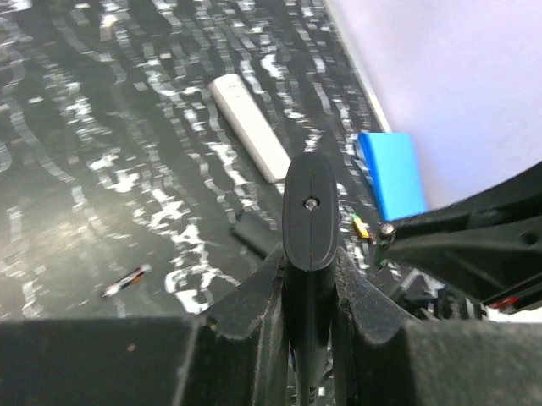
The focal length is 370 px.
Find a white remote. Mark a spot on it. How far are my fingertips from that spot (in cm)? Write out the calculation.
Where the fingertips would meet: at (310, 250), depth ≈ 14.9 cm
White remote: at (236, 105), depth ≈ 46.7 cm
Forward = object depth - fingertip depth = 46.7 - 14.9 = 31.8 cm
Right of the fingertips ≈ -9.9 cm
Down from the fingertips ≈ -14.7 cm
Straight-line distance = sqrt(forward^2 + right^2 + down^2) = sqrt(31.8^2 + (-9.9)^2 + (-14.7)^2) = 36.4 cm
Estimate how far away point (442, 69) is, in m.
0.714
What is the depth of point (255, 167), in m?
0.490
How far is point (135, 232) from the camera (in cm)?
35.8
